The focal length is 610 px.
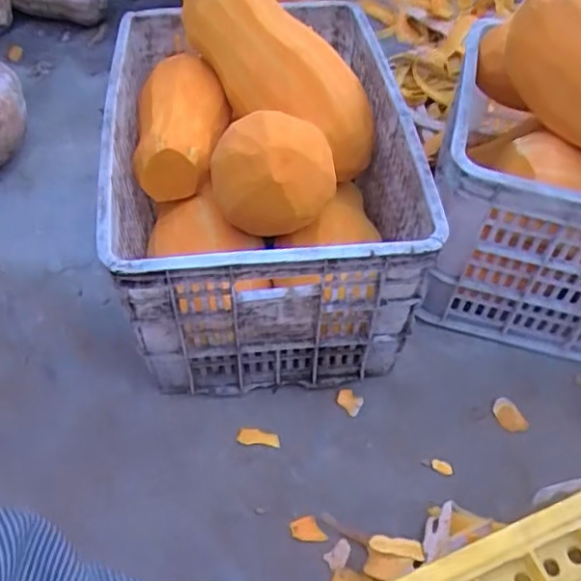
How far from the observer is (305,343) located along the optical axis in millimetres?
716

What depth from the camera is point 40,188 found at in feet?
3.362

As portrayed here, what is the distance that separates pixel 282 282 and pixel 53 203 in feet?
1.777

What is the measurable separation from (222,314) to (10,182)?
597mm

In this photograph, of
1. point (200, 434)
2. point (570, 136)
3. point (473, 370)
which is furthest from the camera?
point (473, 370)

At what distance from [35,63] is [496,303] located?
1.018 m

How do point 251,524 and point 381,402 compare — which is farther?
point 381,402

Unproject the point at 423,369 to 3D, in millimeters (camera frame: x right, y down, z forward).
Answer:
(175, 104, 817)

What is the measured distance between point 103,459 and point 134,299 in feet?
0.805

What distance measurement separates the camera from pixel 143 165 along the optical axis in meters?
0.734

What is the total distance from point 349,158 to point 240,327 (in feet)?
0.956

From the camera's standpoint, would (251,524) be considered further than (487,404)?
No

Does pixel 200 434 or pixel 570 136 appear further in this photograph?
pixel 200 434

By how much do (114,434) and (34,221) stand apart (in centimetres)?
41.9

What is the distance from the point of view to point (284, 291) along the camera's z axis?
637mm

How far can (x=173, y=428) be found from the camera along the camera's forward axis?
0.755m

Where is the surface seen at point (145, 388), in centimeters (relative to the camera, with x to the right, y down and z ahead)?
(-18.9, 12.8, 79.5)

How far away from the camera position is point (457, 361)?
833mm

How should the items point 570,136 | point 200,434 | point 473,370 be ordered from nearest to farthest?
point 570,136 → point 200,434 → point 473,370

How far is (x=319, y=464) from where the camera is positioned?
0.734 metres

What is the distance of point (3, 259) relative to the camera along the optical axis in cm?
94.8

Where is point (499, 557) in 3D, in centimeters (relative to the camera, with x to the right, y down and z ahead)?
(13.6, 17.4, 40.6)

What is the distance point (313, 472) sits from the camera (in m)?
0.728
